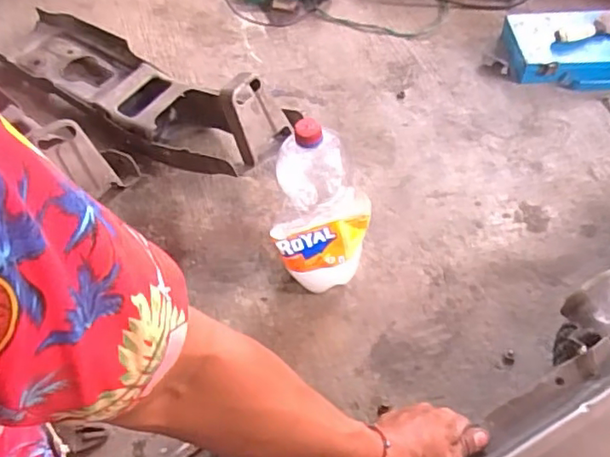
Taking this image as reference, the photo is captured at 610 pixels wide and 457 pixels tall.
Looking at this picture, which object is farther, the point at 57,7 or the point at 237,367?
the point at 57,7

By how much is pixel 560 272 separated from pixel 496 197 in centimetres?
16.4

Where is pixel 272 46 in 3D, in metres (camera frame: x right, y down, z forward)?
(-0.067, -0.375, 1.194)

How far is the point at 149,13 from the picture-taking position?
1.25 meters

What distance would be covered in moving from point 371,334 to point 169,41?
74.0cm

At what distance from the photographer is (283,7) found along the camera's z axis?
1.24 metres

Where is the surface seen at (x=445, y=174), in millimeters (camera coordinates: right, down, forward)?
(244, -93, 1005)

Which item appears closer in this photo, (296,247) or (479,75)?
(296,247)

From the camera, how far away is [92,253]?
0.829ft

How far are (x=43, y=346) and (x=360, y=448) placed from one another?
33.6cm

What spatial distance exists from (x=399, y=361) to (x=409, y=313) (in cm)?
7.6

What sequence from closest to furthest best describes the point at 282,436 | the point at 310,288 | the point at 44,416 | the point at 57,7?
the point at 44,416 → the point at 282,436 → the point at 310,288 → the point at 57,7

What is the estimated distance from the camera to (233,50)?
118.4 centimetres

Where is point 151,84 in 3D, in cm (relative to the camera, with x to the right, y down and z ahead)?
(-27.9, -26.2, 106.1)

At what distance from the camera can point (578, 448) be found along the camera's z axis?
0.58 meters

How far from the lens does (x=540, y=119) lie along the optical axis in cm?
109.9

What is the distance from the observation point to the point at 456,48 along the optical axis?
121.3cm

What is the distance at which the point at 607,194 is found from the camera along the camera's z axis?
1008 mm

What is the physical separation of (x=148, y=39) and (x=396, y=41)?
1.681ft

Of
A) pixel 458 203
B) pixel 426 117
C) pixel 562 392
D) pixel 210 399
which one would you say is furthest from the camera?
pixel 426 117

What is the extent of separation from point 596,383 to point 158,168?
729 mm

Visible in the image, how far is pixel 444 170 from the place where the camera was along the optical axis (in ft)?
3.31
